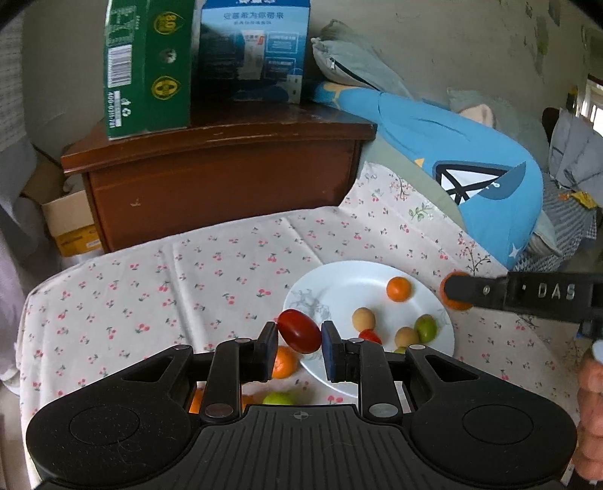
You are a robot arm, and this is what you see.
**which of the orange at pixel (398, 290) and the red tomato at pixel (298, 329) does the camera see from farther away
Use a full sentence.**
Of the orange at pixel (398, 290) and the red tomato at pixel (298, 329), the more distant from the viewpoint is the orange.

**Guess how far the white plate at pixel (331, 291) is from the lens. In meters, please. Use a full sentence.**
The white plate at pixel (331, 291) appears at a camera distance of 0.35 m.

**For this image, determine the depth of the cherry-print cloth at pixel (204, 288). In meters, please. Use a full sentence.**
From where the picture was taken, the cherry-print cloth at pixel (204, 288) is about 0.34 m away.

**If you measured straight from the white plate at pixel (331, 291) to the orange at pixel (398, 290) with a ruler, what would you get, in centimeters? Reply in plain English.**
Straight-line distance, the white plate at pixel (331, 291) to the orange at pixel (398, 290): 9 cm.

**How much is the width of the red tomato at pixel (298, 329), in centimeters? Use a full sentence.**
The real-world width of the red tomato at pixel (298, 329) is close to 2 cm.

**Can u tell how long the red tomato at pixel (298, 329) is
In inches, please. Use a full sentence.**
Taking its longest dimension, the red tomato at pixel (298, 329) measures about 1 in.

